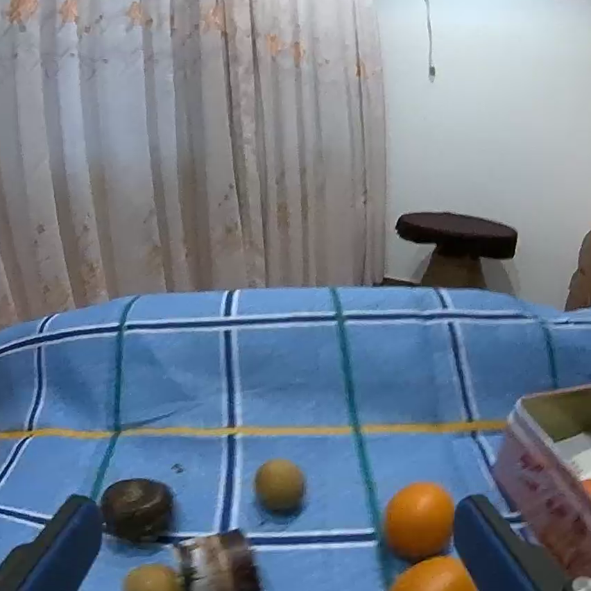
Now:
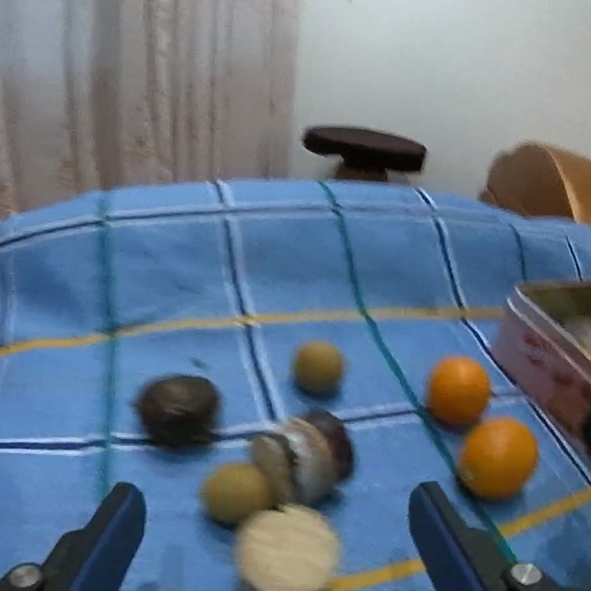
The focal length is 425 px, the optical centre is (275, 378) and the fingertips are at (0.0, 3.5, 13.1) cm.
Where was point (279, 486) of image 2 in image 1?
out of view
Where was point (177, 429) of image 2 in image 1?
[126, 526]
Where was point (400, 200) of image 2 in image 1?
[413, 303]
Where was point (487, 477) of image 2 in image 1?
out of view
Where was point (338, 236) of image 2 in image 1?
[337, 347]
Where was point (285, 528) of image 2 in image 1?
out of view
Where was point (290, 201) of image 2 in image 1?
[293, 311]
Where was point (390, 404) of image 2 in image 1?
[347, 527]
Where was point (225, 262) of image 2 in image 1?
[223, 372]
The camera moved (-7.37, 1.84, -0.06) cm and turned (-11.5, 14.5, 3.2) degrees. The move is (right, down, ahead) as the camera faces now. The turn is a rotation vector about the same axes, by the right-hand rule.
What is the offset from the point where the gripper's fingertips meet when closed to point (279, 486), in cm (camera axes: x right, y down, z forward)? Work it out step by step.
Same point in image 1: out of view, so can't triangulate
Estimated depth ≈ 14.9 cm
Right of the camera = (x − centre x) × depth ÷ focal length = (279 − 275) × 14.9 ÷ 425 = 0.1 cm
Down from the camera = (y − centre y) × depth ÷ focal length = (486 − 378) × 14.9 ÷ 425 = 3.8 cm
From the fingertips = (right, down, depth) − fingertips = (0.1, 3.8, 14.9) − (0.0, 3.5, 13.1) = (0.1, 0.3, 1.8) cm
Between the fingers? no
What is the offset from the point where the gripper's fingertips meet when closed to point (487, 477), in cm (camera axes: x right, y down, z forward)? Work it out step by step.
Same point in image 1: out of view, so can't triangulate
Estimated depth ≈ 16.0 cm
Right of the camera ≈ 9.0 cm
Down from the camera ≈ 4.2 cm
From the fingertips = (right, down, depth) − fingertips = (9.0, 4.2, 16.0) − (0.0, 3.5, 13.1) = (9.0, 0.7, 2.9) cm
Between the fingers? no
